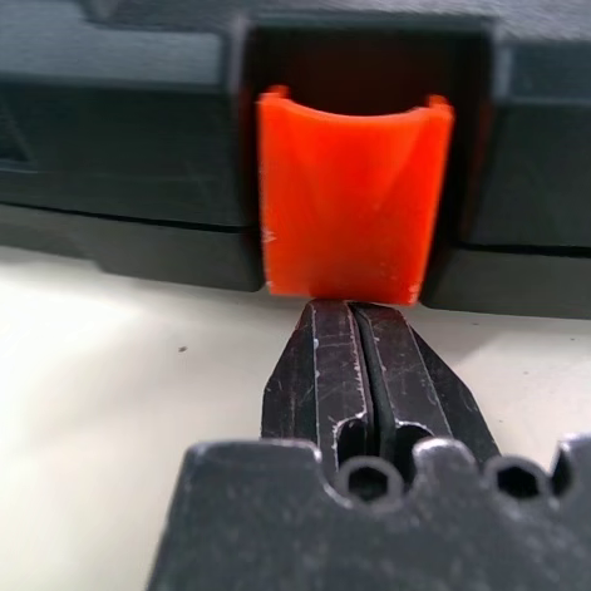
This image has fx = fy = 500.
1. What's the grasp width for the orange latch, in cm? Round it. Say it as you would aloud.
Three centimetres.
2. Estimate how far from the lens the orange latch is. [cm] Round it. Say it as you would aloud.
Seven centimetres.
